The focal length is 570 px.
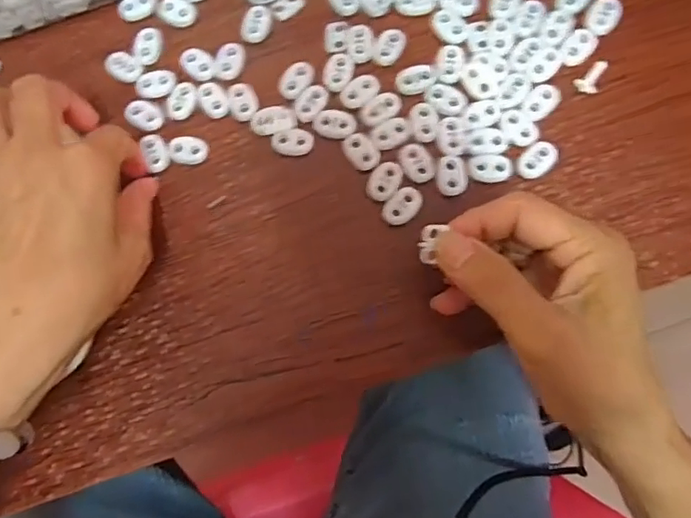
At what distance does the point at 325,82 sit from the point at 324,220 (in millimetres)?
81

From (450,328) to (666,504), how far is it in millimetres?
120

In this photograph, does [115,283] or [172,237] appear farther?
[172,237]

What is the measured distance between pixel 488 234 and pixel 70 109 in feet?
0.728

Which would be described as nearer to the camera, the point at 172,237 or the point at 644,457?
the point at 644,457

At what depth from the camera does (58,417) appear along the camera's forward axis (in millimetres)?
305

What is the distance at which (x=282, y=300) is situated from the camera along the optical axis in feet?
1.046

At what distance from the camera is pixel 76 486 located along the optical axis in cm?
29.8

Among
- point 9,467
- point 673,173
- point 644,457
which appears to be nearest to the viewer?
point 644,457

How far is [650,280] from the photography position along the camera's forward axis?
1.046 ft

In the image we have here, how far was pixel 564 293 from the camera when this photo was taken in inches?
9.97

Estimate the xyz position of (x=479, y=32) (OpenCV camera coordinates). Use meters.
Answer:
(0.076, -0.130, 0.332)

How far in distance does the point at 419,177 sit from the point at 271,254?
0.093 m

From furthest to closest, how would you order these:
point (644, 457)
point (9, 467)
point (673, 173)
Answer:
point (673, 173) → point (9, 467) → point (644, 457)

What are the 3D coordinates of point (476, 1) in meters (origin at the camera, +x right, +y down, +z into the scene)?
(0.076, -0.149, 0.335)

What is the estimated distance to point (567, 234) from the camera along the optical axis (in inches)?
10.08

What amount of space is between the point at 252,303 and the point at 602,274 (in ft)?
0.577

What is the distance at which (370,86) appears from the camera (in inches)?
12.91

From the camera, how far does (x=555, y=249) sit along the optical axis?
26.0cm

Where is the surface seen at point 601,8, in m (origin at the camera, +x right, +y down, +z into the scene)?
(0.144, -0.141, 0.331)

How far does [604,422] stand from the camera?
0.246m

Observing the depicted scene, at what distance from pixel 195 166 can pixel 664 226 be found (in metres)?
0.264
